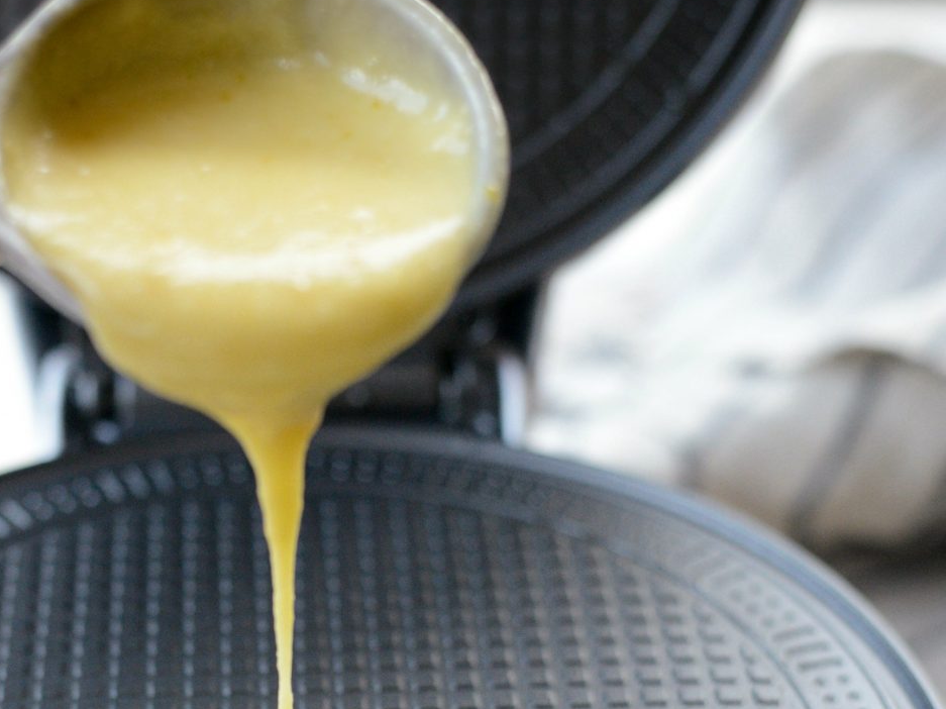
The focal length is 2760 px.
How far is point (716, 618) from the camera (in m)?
0.500
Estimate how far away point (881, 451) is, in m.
0.615
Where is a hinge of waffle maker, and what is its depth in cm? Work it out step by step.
Location: (400, 390)
Endpoints: (43, 394), (527, 372)
Span in pixels = √((527 − 43)² + (394 − 372)²) = 484 px
Physical span ≈ 10.1 cm
Depth = focal length × physical span ÷ span in pixels = 2760 × 10.1 ÷ 484 = 57.6 cm
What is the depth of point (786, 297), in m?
0.698
